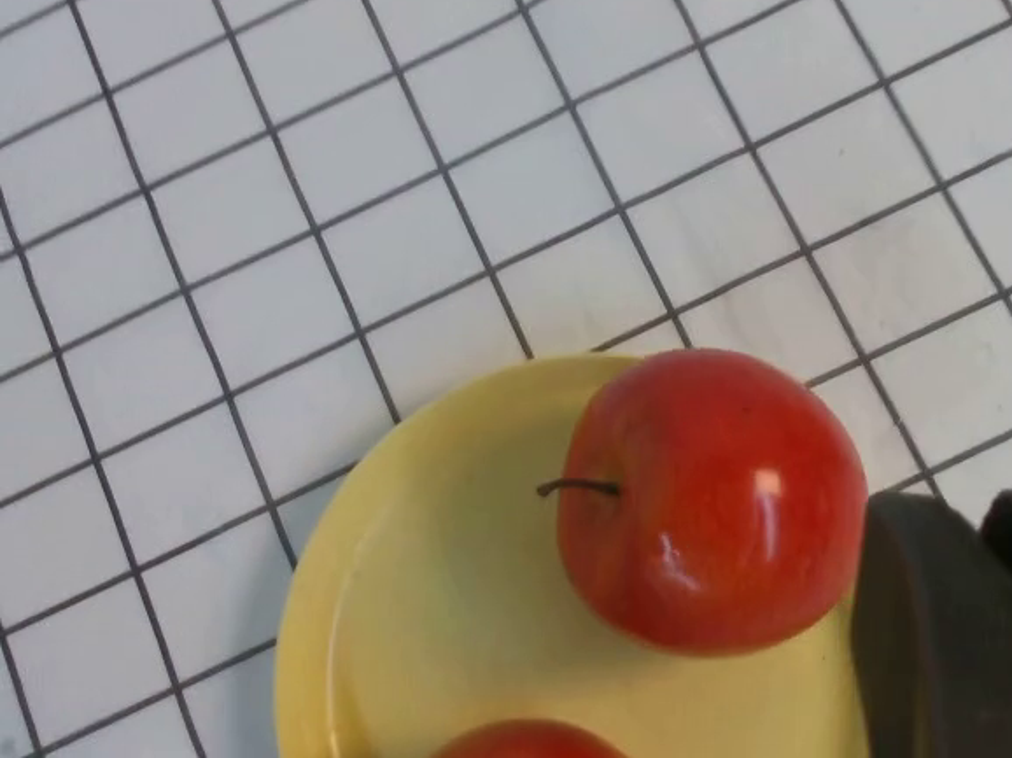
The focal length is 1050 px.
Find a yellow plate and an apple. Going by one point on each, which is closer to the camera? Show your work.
Yellow plate: at (438, 622), depth: about 33.1 cm
Apple: at (713, 487), depth: about 24.9 cm
Depths: 24.9 < 33.1
Answer: apple
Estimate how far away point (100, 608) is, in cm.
34.8
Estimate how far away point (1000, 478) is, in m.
0.322
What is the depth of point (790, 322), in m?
0.338
